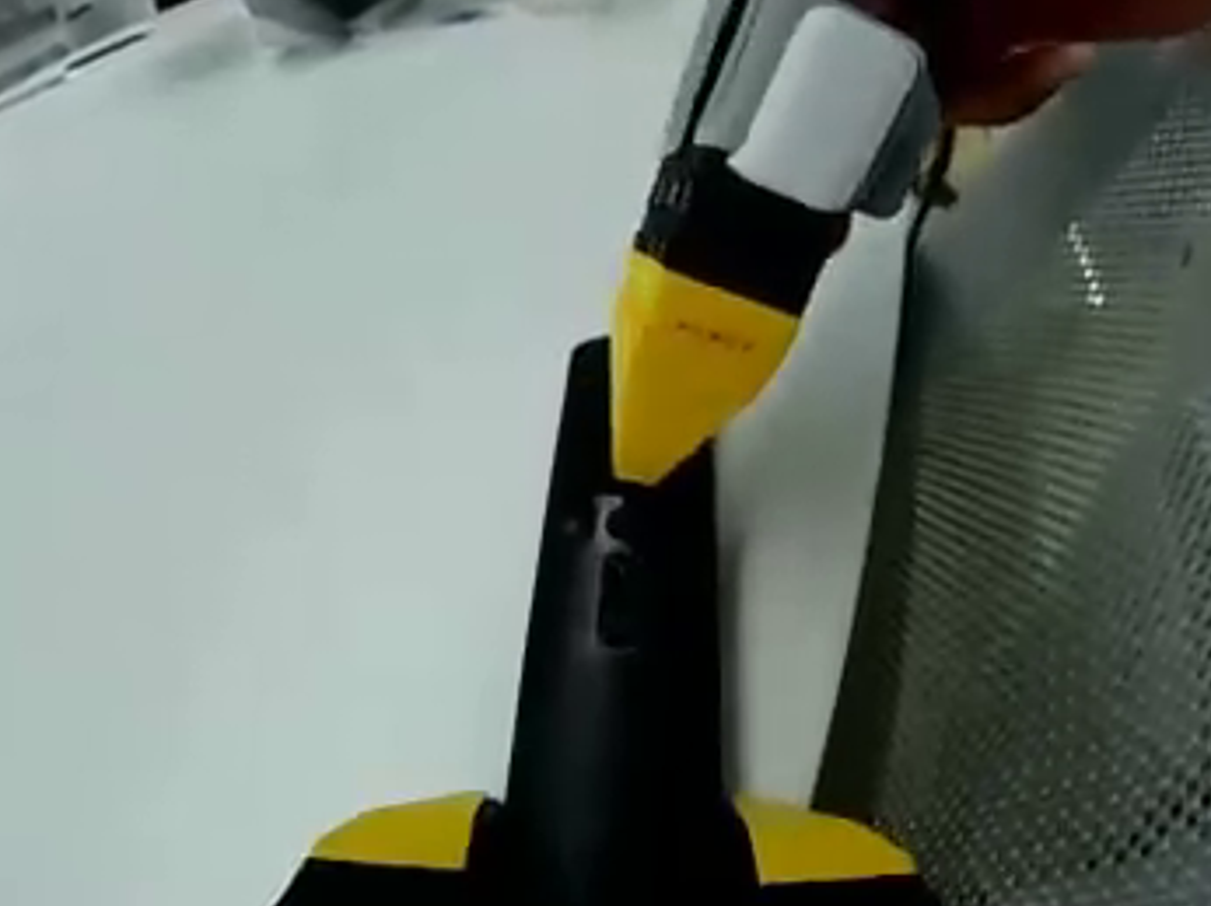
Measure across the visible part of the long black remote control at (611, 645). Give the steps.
True size ≈ 3.7 cm
Endpoints: (526, 645), (719, 645)
Size in pixels = 719 − 526 = 193 px
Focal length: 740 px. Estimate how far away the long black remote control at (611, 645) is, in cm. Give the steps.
Depth = focal length × true size ÷ size in pixels = 740 × 3.7 ÷ 193 = 14.2 cm
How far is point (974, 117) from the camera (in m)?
0.133
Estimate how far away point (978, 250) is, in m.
0.215
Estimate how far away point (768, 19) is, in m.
0.097
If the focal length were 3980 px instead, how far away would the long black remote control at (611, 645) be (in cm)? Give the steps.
Depth = focal length × true size ÷ size in pixels = 3980 × 3.7 ÷ 193 = 76.3 cm
